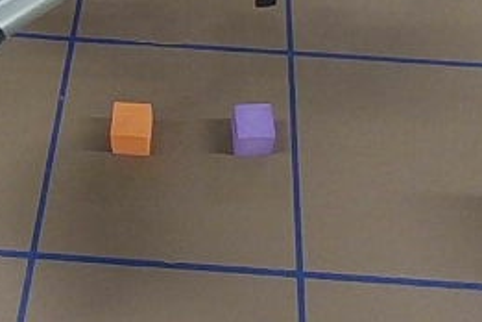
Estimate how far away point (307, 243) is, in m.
1.031
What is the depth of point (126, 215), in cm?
105.8
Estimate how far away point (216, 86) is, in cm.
119.0
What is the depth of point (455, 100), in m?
1.179
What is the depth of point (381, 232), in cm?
103.9
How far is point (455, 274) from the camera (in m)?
1.003
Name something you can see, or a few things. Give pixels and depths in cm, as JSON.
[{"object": "purple foam block", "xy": [253, 123], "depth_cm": 108.2}]
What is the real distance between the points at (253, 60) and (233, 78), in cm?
5.5
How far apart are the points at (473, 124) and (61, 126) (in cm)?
69.3
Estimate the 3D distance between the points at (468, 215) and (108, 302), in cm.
56.7
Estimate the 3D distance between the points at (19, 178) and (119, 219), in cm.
17.5
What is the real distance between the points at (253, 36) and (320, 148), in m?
0.251
